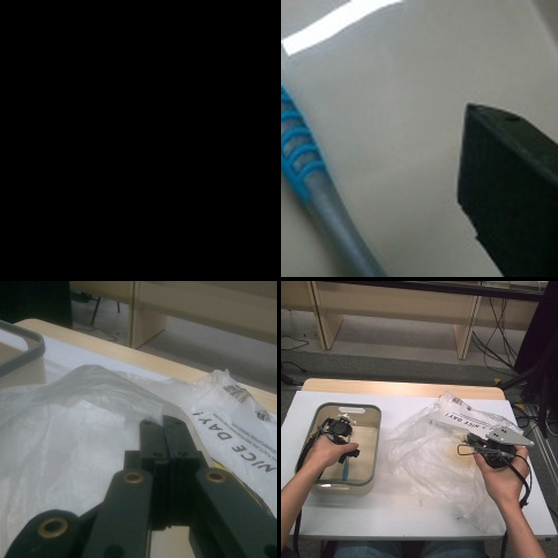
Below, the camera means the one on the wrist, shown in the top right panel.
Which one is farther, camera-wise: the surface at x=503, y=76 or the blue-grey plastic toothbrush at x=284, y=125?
The surface at x=503, y=76.
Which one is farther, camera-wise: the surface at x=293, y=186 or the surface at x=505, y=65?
The surface at x=505, y=65.
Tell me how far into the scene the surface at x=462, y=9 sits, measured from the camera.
14.7cm.
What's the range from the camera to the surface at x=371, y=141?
13.8cm.
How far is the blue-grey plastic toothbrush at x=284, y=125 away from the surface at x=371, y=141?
2.6cm.
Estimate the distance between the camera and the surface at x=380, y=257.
13.6cm.
